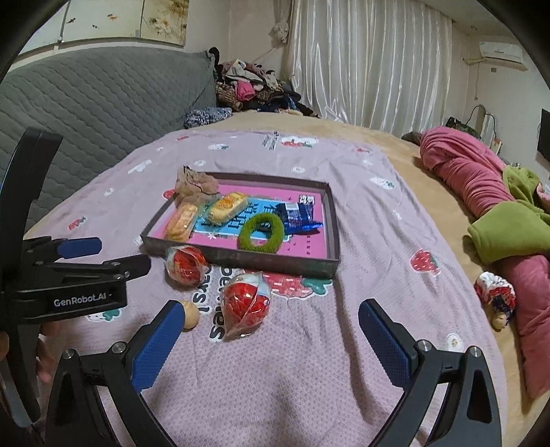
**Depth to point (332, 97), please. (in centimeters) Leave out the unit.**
195.6

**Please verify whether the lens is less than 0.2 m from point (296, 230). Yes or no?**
no

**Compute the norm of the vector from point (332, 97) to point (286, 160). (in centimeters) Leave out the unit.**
208.8

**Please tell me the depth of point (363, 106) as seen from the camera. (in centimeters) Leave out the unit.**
200.0

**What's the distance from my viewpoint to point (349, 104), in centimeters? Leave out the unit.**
199.2

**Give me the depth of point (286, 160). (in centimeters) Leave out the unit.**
56.4

